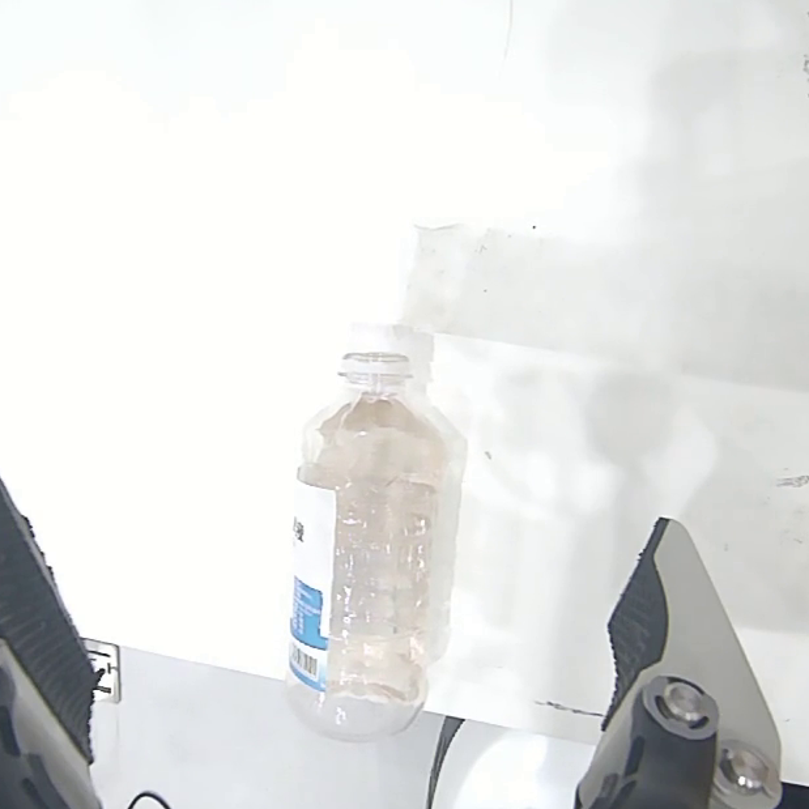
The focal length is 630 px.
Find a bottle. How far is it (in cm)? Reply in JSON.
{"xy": [377, 462], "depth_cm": 22.7}
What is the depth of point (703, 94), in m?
0.24
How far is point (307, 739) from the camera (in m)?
1.01
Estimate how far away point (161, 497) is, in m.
0.33
